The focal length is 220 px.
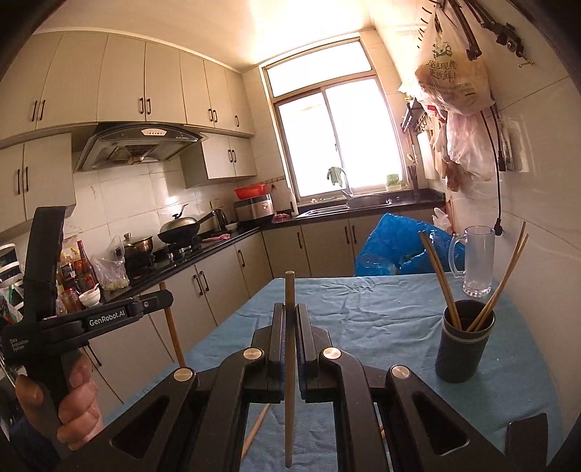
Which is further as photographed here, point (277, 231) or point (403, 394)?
point (277, 231)

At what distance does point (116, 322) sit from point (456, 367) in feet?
1.247

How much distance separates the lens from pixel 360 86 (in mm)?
1640

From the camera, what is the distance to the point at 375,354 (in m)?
0.335

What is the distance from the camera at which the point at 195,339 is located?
1.149m

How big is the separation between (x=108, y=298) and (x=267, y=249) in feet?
4.341

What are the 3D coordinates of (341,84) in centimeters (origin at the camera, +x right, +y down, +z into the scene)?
(54.5, -165.7, 171.0)

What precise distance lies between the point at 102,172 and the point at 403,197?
234.5 cm

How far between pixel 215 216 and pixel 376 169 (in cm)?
156.5

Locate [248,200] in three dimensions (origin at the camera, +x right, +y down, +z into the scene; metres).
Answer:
(-0.304, -0.411, 1.751)

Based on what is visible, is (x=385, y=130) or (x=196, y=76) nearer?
(x=196, y=76)

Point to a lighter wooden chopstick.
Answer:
(289, 370)

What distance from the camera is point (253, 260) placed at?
1.719 meters

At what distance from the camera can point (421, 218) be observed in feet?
4.211

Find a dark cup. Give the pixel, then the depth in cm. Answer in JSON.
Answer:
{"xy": [463, 348], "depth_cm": 19.7}

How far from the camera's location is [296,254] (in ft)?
5.848

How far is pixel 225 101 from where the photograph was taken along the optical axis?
172.7 centimetres

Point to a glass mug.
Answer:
[477, 260]

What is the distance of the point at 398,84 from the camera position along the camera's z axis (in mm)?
1415
